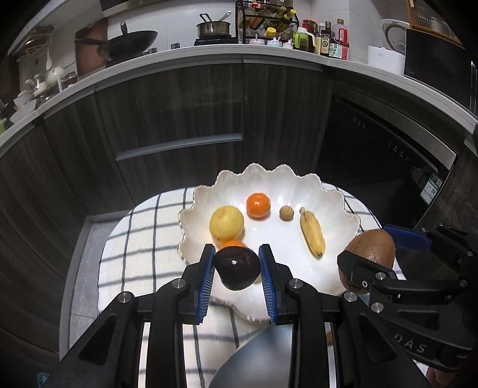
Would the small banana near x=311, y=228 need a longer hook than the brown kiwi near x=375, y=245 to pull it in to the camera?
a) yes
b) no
a) yes
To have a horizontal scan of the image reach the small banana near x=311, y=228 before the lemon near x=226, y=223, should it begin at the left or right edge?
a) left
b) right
b) right
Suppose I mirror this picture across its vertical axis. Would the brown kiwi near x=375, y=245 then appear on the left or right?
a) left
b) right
a) left
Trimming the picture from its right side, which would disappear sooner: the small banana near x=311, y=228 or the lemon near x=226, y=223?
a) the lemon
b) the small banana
b) the small banana
